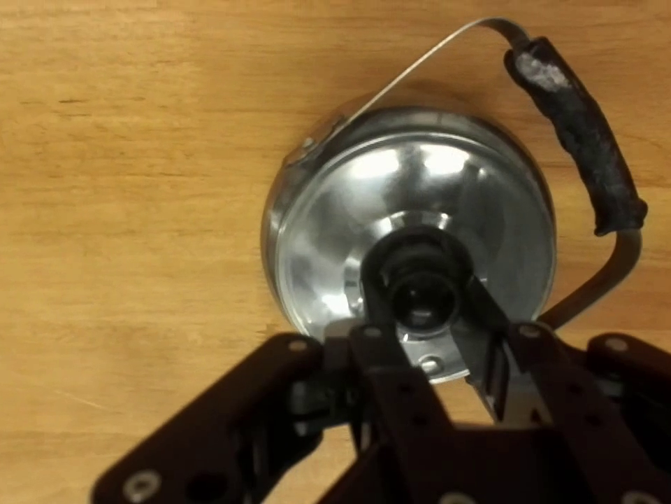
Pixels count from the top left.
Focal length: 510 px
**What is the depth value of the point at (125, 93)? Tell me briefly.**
Somewhere near 0.231 m.

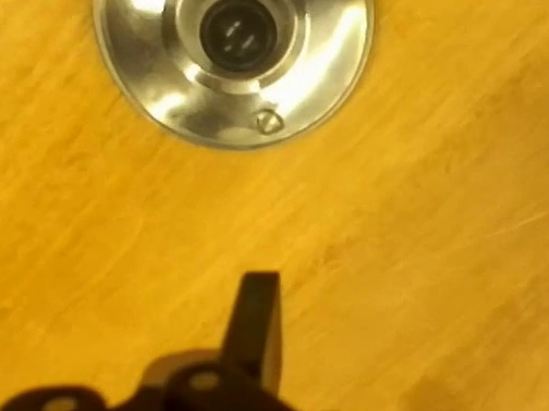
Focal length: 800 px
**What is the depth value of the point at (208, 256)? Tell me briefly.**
Somewhere near 0.324 m.

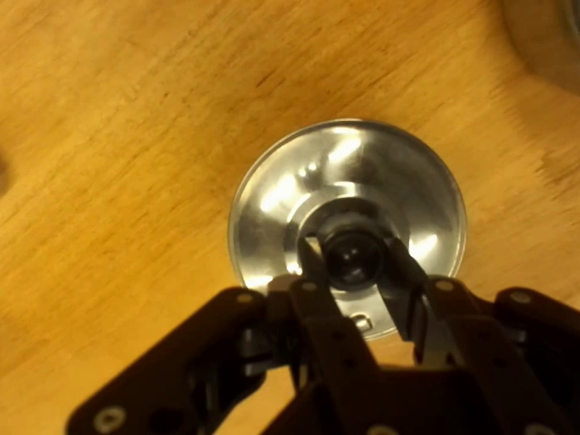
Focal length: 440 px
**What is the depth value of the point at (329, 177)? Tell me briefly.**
Somewhere near 0.172 m.

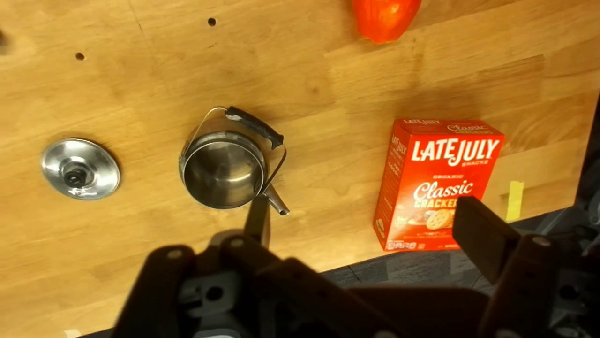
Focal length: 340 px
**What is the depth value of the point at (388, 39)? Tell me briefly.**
Somewhere near 0.404 m.

